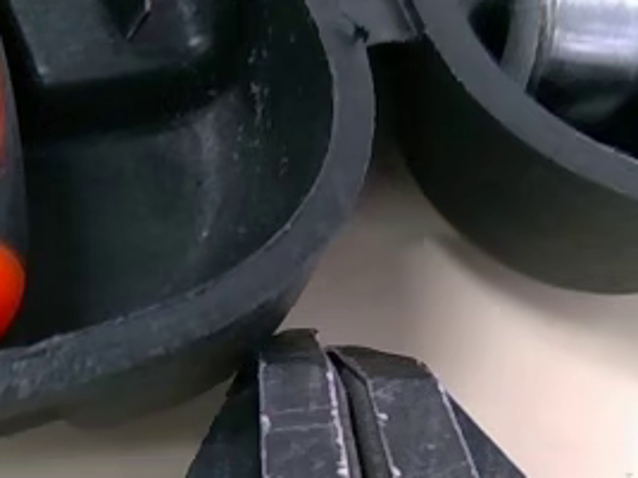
As the crow flies, the surface at 629,362 to the surface at 260,39 is 6 centimeters.
The distance between the lens and the surface at 284,388 is 8 centimeters.
The z-distance from the camera to the surface at 629,362 is 11 centimeters.
The depth of the surface at 215,246 is 11 centimeters.
The 3D distance between the surface at 284,388 and the surface at 177,43 comes to 5 centimeters.
